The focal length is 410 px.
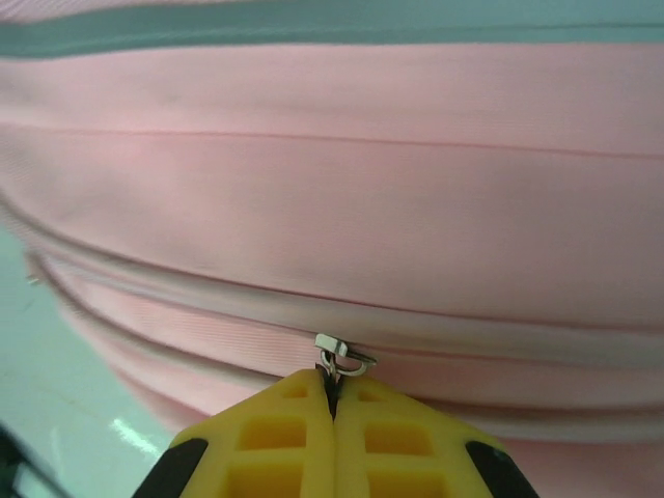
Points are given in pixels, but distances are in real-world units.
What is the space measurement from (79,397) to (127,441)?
0.156 feet

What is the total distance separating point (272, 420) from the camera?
0.240 ft

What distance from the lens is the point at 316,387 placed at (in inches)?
3.30

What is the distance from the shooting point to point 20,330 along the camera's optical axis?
28.9 cm

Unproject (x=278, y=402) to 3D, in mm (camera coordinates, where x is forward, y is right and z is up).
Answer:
(77, -10, -29)

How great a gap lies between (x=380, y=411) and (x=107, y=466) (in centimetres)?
26.5

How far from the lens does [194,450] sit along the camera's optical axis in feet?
0.200

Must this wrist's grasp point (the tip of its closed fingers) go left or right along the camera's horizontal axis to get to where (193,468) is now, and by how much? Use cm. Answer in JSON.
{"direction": "left", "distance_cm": 2.0}

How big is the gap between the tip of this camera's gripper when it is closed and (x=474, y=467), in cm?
4.2

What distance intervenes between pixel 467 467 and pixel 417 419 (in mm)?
15

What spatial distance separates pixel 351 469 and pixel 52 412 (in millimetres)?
305

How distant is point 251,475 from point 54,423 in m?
0.296

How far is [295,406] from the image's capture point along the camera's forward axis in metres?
0.076

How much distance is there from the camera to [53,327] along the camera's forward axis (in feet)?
0.904

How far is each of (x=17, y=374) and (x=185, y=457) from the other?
31.7cm

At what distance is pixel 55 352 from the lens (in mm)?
276

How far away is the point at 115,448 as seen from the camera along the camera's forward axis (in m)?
0.257

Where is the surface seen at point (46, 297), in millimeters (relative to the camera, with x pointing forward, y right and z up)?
(277, -195, -33)

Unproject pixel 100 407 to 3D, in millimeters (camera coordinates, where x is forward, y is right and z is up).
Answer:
(261, -149, -102)

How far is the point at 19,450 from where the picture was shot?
29.5cm
